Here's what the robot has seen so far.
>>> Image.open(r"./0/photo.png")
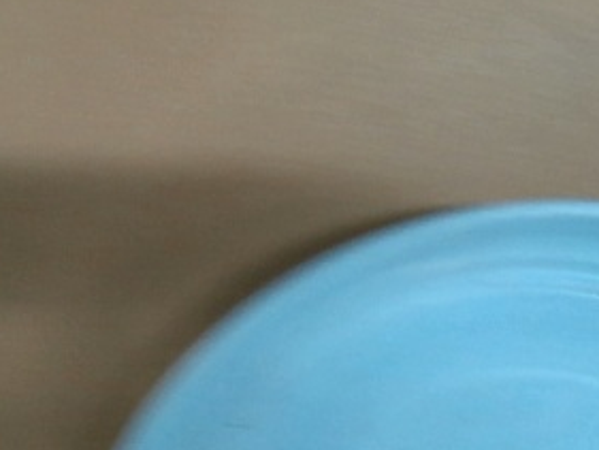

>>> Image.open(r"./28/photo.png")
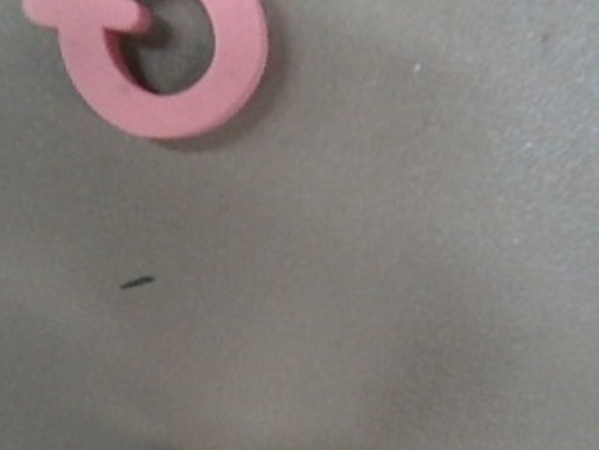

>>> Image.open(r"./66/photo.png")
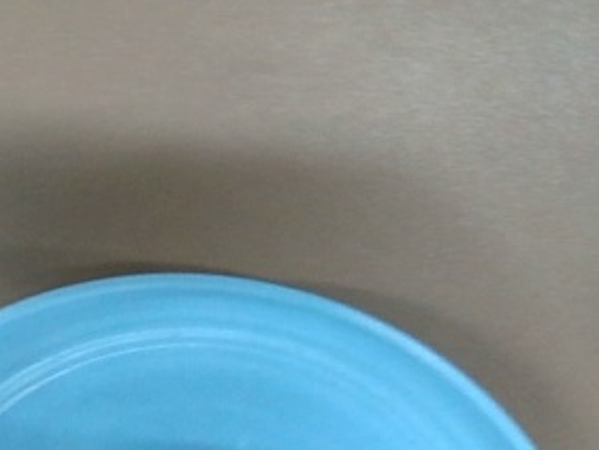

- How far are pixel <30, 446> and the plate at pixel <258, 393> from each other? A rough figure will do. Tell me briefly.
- ~6 centimeters
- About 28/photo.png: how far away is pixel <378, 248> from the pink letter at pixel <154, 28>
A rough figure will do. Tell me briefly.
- 5 centimeters or so.
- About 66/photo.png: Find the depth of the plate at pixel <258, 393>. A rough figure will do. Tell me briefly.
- Roughly 20 centimeters from the viewpoint.
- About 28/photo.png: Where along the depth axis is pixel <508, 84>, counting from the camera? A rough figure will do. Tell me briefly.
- Looks like 14 centimeters.
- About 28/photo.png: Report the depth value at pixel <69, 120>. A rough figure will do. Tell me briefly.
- The depth is 15 centimeters.
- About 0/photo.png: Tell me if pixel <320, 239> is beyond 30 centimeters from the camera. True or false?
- False.
